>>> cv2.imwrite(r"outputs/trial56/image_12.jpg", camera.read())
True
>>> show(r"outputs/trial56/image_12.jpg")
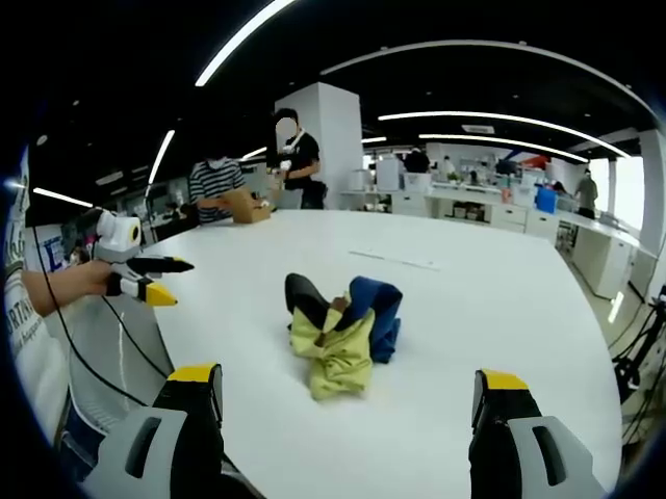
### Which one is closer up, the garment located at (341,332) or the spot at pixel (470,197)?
garment located at (341,332)

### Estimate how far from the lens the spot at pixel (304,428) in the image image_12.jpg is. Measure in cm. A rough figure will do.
20

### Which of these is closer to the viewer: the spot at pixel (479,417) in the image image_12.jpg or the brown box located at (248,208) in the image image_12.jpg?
spot at pixel (479,417) in the image image_12.jpg

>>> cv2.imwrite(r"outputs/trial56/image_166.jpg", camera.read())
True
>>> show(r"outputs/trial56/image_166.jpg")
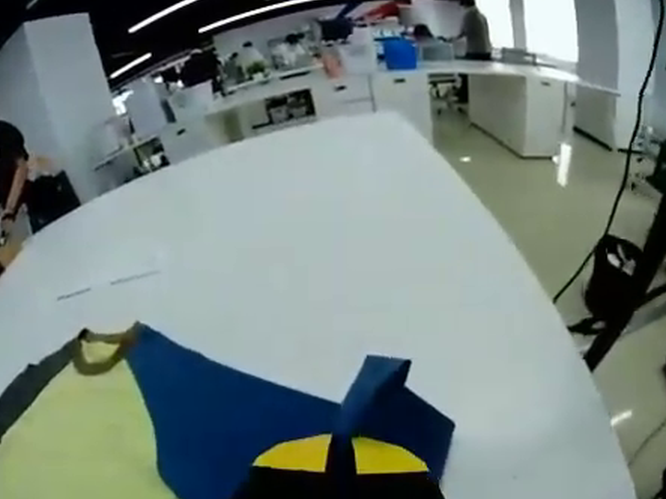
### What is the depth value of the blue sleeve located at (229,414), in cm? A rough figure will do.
22

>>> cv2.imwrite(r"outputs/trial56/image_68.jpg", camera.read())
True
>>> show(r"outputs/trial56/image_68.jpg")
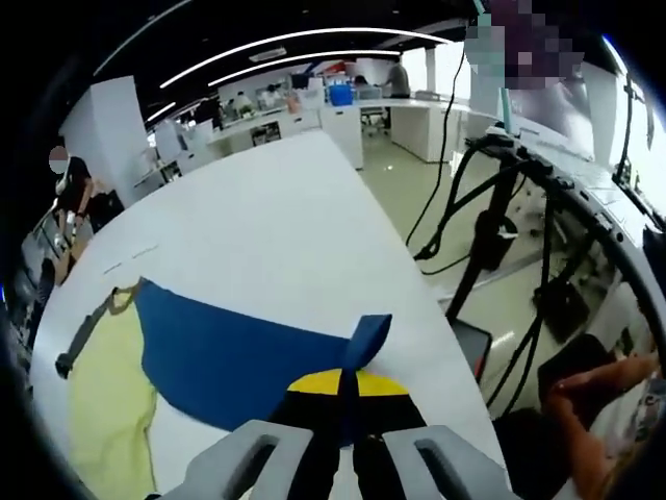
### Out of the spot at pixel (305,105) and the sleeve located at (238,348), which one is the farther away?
spot at pixel (305,105)

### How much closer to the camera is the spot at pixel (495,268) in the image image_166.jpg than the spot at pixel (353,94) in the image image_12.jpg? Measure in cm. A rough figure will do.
251

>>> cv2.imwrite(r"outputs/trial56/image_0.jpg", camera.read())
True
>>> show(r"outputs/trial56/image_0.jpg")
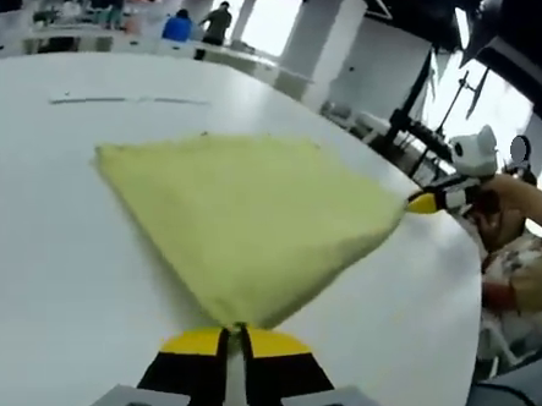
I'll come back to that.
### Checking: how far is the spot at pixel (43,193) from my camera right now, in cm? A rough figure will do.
14

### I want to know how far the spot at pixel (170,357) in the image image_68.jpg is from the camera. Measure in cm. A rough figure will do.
17

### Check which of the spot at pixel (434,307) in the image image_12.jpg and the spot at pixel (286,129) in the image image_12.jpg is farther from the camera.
spot at pixel (286,129) in the image image_12.jpg

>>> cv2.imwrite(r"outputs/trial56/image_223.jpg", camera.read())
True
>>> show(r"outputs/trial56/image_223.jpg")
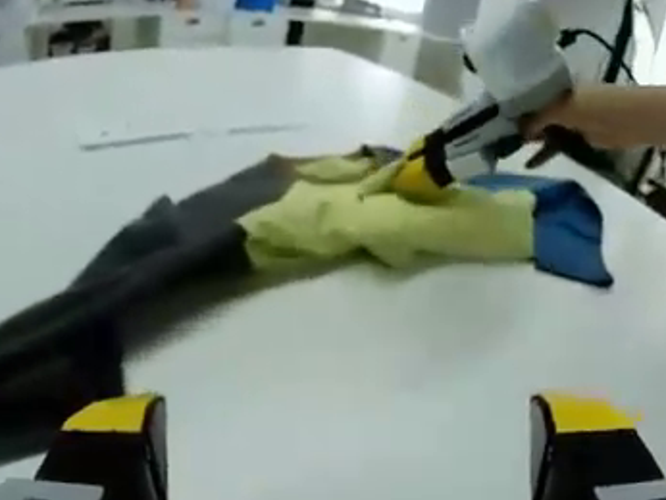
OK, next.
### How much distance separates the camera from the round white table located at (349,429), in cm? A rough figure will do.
18

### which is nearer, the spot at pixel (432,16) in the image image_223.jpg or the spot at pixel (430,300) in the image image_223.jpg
spot at pixel (430,300) in the image image_223.jpg

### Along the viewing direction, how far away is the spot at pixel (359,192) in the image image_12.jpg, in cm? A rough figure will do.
270

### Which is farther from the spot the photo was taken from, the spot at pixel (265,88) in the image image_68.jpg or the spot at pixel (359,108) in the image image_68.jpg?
spot at pixel (265,88) in the image image_68.jpg

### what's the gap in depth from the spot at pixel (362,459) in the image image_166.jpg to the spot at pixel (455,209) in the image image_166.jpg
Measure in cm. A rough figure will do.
31

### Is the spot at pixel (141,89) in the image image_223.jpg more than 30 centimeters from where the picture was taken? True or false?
true

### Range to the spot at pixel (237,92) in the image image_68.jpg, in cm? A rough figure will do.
387

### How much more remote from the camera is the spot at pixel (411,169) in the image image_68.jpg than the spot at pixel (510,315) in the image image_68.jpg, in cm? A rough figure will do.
134

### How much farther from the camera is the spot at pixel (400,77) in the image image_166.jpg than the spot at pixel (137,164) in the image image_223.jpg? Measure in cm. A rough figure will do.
156

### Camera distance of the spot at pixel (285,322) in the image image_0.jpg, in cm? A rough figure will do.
14

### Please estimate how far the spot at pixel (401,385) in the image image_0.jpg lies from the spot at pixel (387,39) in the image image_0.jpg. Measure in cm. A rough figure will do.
544

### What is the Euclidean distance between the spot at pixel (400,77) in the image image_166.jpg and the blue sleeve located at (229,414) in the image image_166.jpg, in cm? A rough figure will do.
222

